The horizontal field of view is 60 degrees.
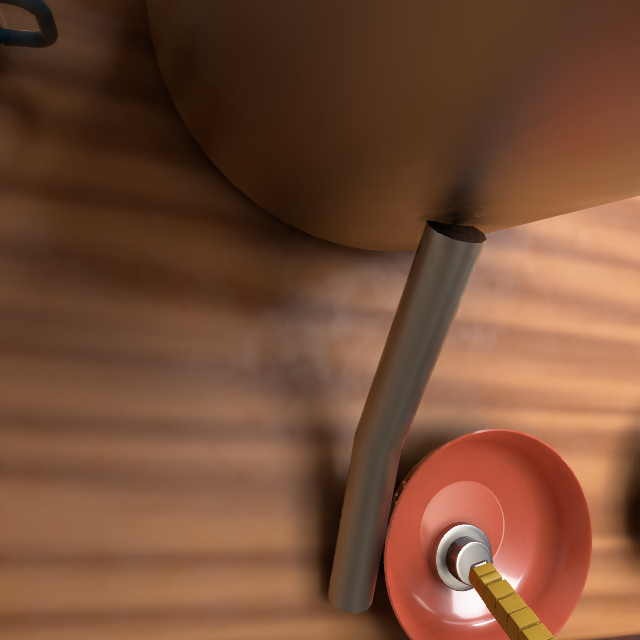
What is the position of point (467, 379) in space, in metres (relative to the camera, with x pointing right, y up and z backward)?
(0.134, -0.054, -0.499)

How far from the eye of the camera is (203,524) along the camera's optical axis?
42.9cm

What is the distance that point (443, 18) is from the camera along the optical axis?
0.149 m

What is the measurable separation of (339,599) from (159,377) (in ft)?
0.723

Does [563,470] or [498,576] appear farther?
[563,470]

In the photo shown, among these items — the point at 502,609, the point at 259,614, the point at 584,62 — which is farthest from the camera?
the point at 259,614

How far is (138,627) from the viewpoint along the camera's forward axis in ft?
1.356

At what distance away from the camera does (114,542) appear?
411 mm

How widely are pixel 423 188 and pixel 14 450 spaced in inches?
13.26

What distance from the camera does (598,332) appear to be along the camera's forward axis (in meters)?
0.541

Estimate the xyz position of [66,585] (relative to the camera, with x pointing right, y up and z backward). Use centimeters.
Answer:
(-18.5, -19.4, -40.1)

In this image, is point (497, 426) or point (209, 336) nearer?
point (209, 336)

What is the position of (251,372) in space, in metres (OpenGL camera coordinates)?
(-0.055, -0.042, -0.444)

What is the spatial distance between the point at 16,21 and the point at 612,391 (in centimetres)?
60.5

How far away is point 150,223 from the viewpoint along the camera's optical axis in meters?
0.426

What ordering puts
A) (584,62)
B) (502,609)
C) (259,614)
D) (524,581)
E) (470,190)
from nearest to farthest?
(584,62) → (470,190) → (502,609) → (259,614) → (524,581)

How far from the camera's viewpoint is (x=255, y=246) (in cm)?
44.8

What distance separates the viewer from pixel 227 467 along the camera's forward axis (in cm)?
43.6

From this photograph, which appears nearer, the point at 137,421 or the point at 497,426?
the point at 137,421

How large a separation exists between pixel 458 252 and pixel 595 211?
1.033 feet

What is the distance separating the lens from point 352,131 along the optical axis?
0.241 m

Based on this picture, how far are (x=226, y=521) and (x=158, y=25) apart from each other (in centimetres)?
35.6

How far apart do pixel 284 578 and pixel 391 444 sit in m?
0.157
